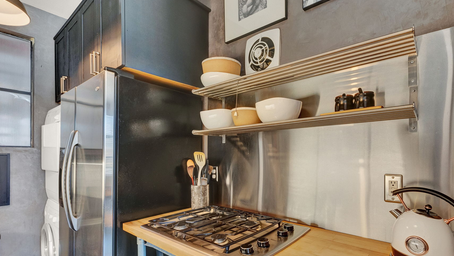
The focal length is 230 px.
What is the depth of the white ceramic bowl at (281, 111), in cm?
113.0
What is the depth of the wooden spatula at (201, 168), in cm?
173.9
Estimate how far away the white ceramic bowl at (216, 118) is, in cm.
138.2
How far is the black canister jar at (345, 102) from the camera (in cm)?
99.8
